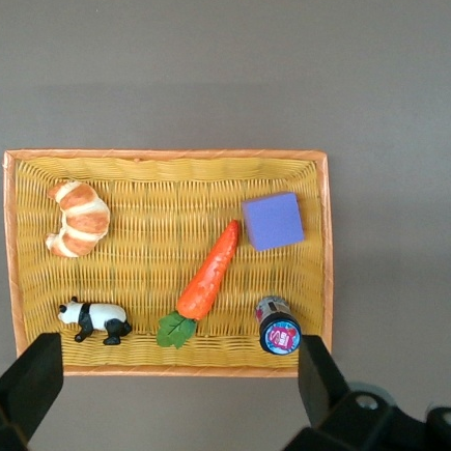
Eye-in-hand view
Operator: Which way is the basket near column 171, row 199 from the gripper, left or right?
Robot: Left.
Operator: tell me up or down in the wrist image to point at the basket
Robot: Up.
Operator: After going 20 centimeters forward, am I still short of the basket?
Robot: Yep.
